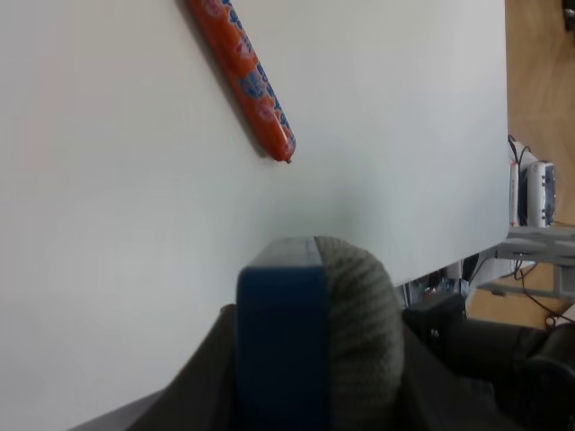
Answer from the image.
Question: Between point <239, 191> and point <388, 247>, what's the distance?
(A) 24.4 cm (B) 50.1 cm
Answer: A

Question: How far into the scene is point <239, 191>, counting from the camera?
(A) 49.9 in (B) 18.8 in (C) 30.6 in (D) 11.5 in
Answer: B

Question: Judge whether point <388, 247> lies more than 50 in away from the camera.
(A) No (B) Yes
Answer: A

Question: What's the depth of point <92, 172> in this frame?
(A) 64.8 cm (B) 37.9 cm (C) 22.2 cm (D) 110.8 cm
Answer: B

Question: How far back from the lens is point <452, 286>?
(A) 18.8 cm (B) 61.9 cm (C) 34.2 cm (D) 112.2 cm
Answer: D

